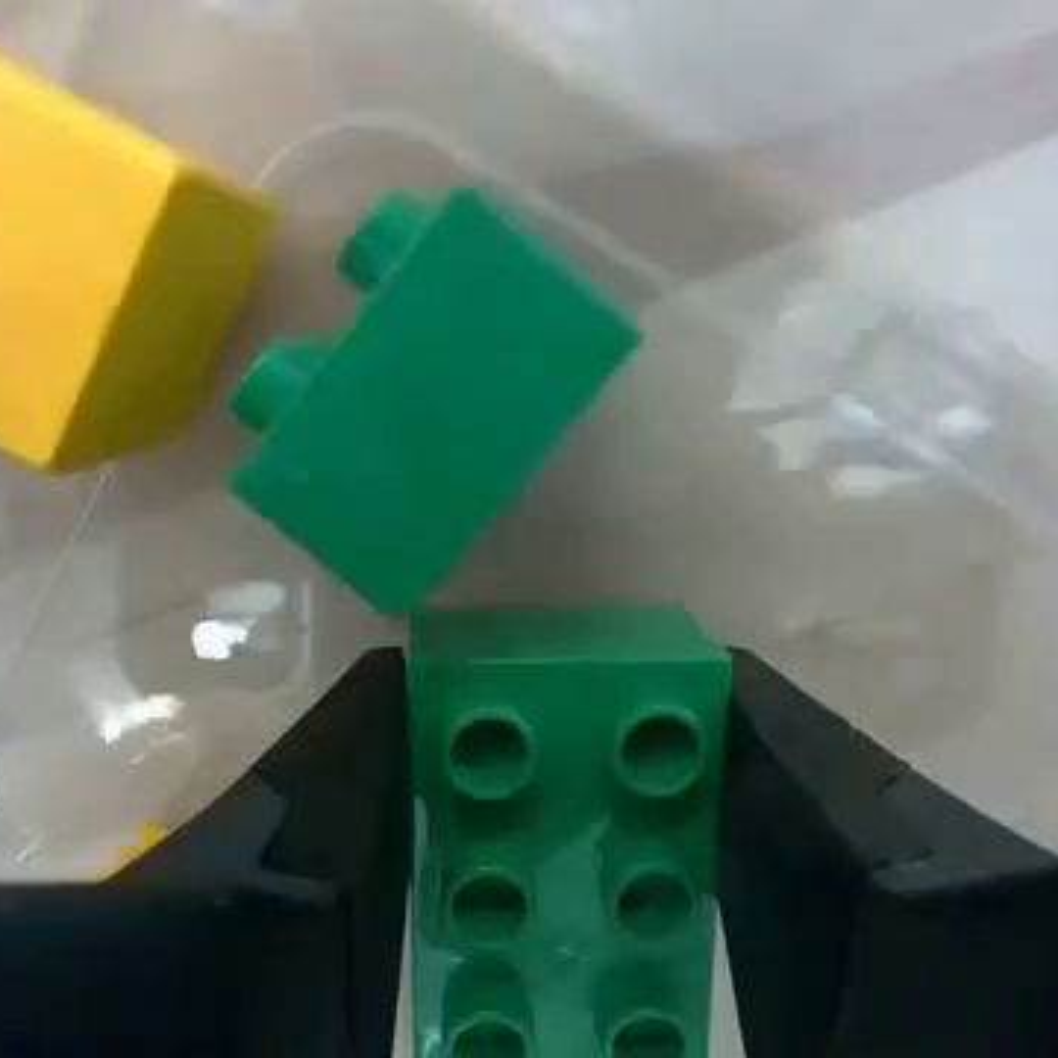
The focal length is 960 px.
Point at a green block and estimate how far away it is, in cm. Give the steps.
Location: (412, 409)
Edges: (297, 540), (535, 240)
Size in pixels = √((535 − 297)² + (540 − 240)²) = 383 px
True size ≈ 3.0 cm
Distance from the camera = focal length × true size ÷ size in pixels = 960 × 3.0 ÷ 383 = 7.5 cm
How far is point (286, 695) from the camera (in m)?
0.119
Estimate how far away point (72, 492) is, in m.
0.115
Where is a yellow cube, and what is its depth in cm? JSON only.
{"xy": [16, 263], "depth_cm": 7.7}
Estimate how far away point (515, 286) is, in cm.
7.3
